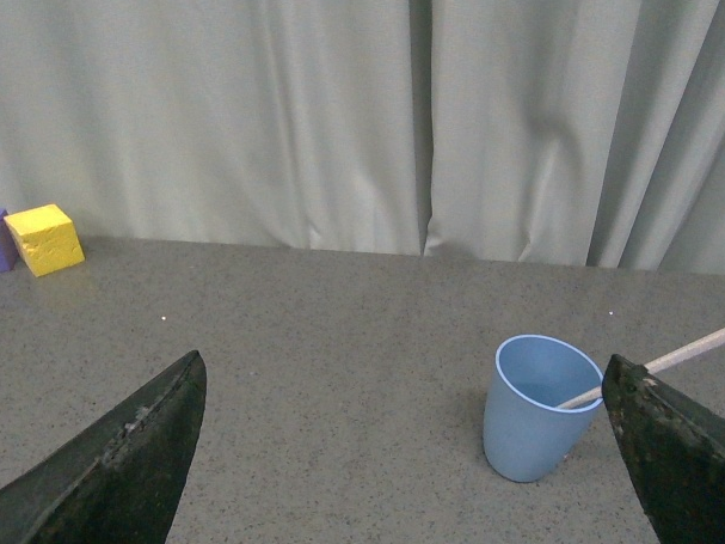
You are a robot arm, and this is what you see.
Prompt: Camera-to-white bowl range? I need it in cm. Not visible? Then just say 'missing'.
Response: missing

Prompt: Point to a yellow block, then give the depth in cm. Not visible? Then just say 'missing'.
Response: (43,239), 57.3cm

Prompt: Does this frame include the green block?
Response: No

